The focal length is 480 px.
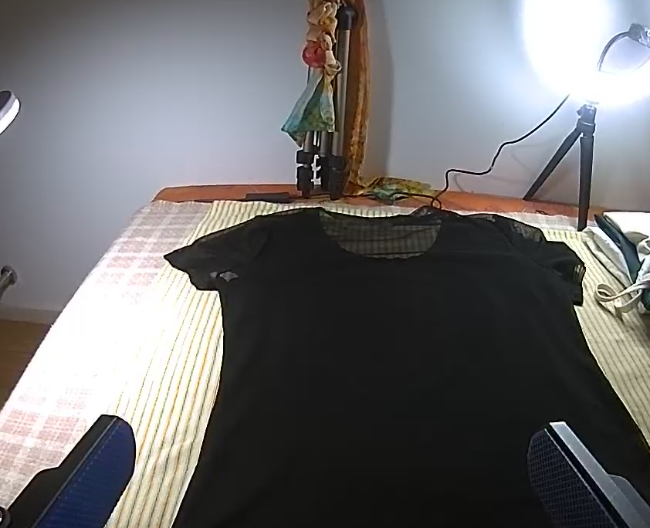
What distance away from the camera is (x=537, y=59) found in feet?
2.053

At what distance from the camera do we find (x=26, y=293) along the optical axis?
100.7 cm

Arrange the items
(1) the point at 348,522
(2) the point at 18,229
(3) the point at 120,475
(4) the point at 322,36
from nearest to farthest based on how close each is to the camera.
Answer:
(3) the point at 120,475
(1) the point at 348,522
(4) the point at 322,36
(2) the point at 18,229

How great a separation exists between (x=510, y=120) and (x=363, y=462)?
589 mm

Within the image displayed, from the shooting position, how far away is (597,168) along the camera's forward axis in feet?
2.402

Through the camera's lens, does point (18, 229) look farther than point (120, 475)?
Yes

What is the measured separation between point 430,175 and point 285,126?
0.259 m

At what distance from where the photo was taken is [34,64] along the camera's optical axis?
0.707 meters

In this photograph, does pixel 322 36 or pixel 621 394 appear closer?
pixel 621 394

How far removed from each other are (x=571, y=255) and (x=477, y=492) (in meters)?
0.373

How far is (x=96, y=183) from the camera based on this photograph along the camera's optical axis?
0.837m

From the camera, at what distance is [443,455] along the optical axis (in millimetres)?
344

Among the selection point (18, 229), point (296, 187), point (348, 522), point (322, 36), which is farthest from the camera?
point (18, 229)

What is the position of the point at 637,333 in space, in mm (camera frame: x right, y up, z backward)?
(365, -80, -463)

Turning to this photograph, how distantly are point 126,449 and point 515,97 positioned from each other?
740 millimetres

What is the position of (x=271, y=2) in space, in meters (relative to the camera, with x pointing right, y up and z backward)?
(-0.081, 0.393, -0.634)

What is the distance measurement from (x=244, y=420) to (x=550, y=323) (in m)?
0.336

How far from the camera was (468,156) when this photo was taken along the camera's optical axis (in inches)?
29.28

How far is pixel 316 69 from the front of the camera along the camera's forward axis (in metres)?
0.626

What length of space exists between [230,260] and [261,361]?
17.8cm

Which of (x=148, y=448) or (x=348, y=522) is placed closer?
(x=348, y=522)

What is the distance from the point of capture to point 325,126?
0.677 meters

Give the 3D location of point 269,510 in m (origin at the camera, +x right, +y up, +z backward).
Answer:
(-0.039, -0.175, -0.303)
